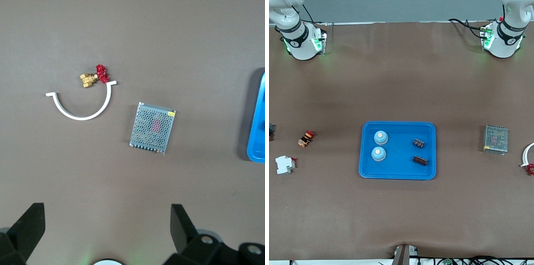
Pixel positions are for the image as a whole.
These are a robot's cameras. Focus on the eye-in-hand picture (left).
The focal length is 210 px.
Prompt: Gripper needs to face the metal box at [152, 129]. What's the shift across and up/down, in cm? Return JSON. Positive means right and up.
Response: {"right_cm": 9.7, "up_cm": 4.1}

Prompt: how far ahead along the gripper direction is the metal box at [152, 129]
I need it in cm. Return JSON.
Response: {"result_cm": 43.3}

